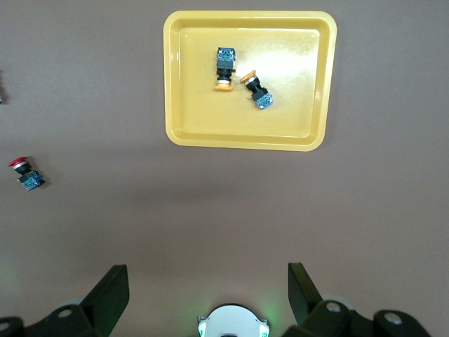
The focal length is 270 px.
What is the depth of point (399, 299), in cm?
65.6
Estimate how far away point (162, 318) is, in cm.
74.5
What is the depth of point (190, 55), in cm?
56.3
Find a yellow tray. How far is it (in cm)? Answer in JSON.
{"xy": [289, 45], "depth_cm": 53.8}
